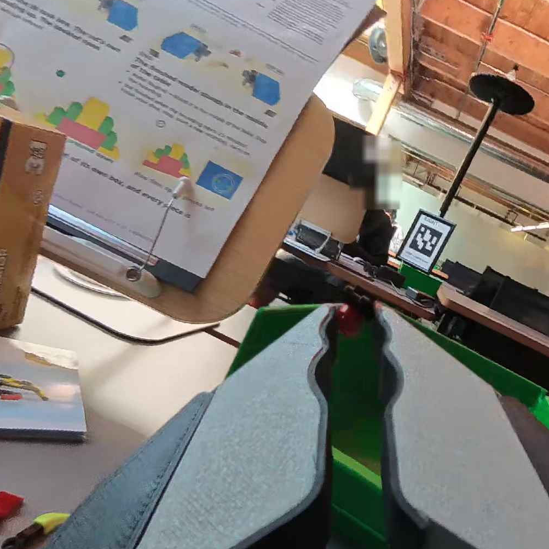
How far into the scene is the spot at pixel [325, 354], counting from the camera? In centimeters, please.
10.7 cm
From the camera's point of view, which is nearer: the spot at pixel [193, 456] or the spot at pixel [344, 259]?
the spot at pixel [193, 456]
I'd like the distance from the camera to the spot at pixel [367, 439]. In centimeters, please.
37.5 cm
